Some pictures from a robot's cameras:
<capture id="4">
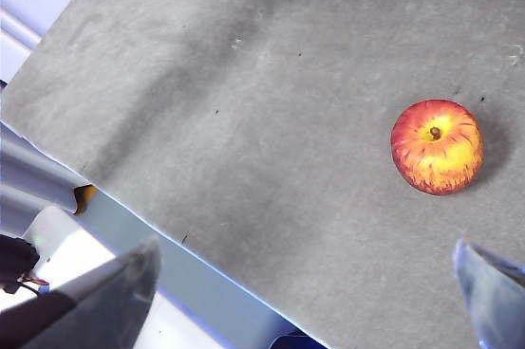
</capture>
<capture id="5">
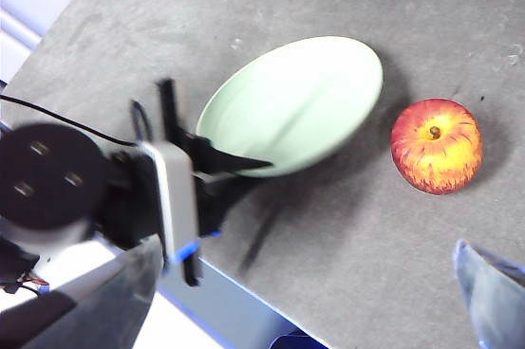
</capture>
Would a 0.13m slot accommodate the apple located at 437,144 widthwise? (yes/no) yes
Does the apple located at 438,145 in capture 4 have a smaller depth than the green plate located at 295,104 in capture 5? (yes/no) yes
